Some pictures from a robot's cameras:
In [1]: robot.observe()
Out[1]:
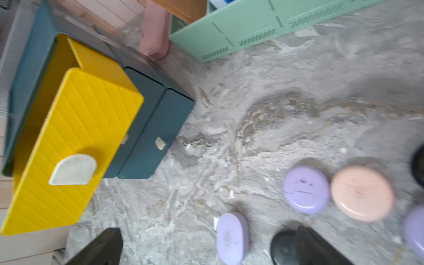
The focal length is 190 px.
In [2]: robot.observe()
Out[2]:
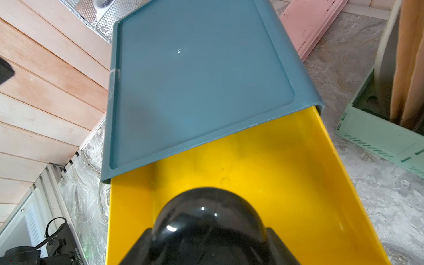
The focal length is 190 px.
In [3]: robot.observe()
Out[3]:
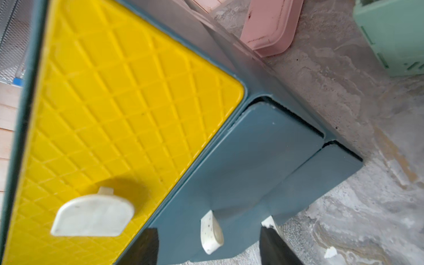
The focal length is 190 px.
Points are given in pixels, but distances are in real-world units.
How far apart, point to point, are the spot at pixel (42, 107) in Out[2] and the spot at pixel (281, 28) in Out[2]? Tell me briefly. Around 61.0 cm, point to point.
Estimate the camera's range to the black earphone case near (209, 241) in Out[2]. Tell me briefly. I'd estimate 7.3 cm.
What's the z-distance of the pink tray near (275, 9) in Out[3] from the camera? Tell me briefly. Somewhere near 26.8 cm.
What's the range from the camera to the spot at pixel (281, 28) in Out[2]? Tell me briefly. Approximately 14.5 cm.
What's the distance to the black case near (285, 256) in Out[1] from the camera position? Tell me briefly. About 21.5 cm.
